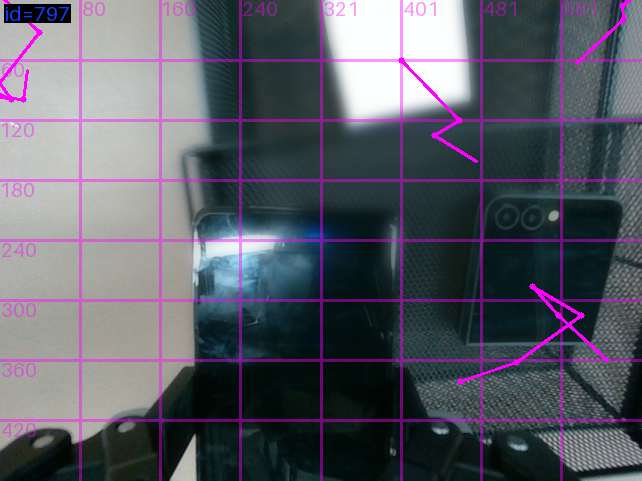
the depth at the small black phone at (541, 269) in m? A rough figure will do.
0.20 m

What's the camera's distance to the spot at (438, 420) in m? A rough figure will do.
0.11 m

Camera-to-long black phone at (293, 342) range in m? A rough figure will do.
0.14 m

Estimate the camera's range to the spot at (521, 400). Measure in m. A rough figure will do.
0.28 m

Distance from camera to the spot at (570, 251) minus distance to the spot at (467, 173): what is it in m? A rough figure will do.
-0.10 m

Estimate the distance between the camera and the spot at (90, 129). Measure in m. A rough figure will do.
0.30 m

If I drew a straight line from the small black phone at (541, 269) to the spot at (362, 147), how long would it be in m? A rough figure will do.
0.11 m

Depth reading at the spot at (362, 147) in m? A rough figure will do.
0.19 m

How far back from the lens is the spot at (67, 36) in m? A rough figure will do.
0.28 m

